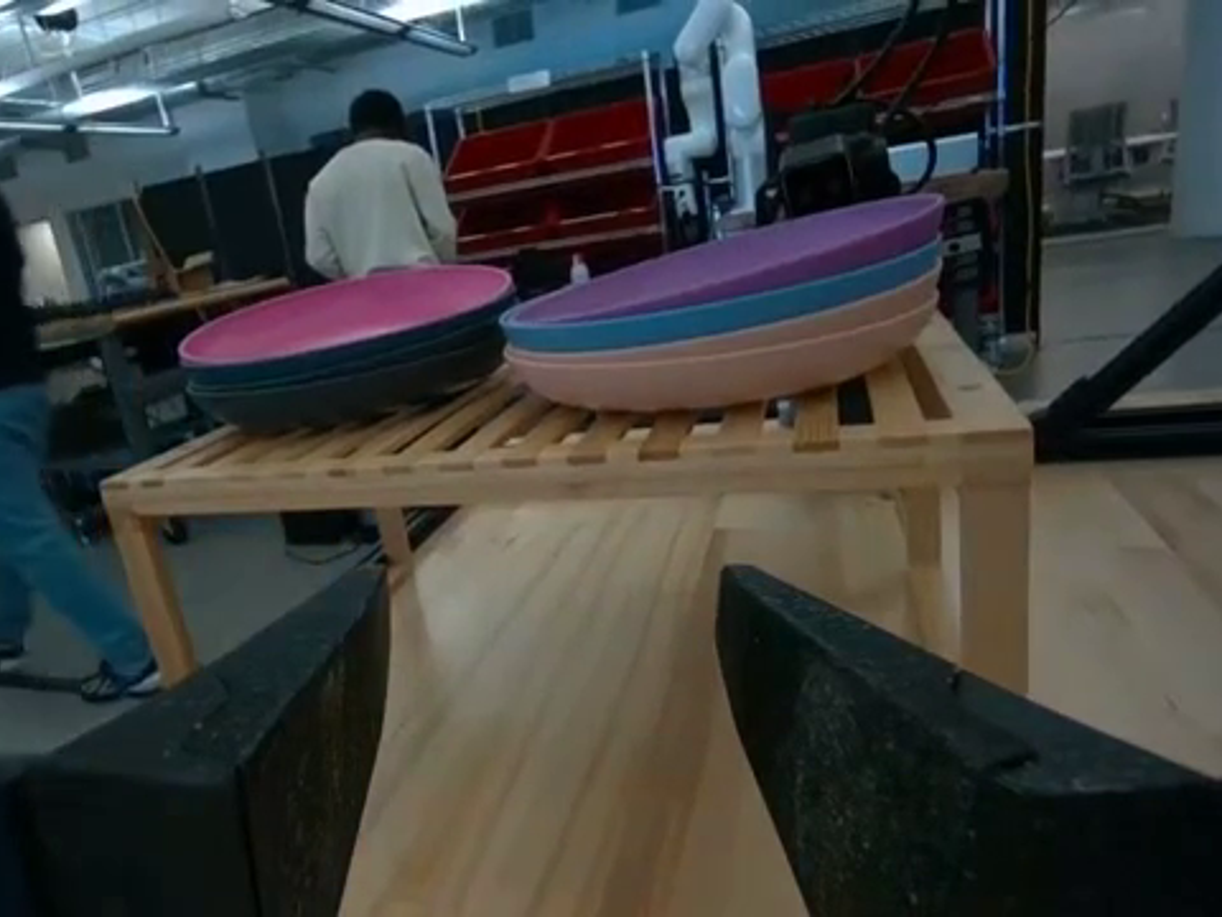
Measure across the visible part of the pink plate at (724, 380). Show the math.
Real size ≈ 15.6 cm
Edges: (537, 392), (913, 340)
Apparent size = √((913 − 537)² + (392 − 340)²) = 380 px
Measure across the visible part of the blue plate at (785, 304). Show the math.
Real size ≈ 17.2 cm
Edges: (507, 338), (924, 274)
Apparent size = √((924 − 507)² + (338 − 274)²) = 422 px
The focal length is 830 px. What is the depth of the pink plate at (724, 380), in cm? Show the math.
Depth = focal length × real size ÷ apparent size = 830 × 15.6 ÷ 380 = 34.1 cm
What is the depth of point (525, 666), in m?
0.508
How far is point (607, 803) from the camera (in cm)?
37.9
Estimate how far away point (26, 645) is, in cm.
303.9
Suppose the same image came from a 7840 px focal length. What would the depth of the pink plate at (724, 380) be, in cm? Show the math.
Depth = focal length × real size ÷ apparent size = 7840 × 15.6 ÷ 380 = 321.9 cm
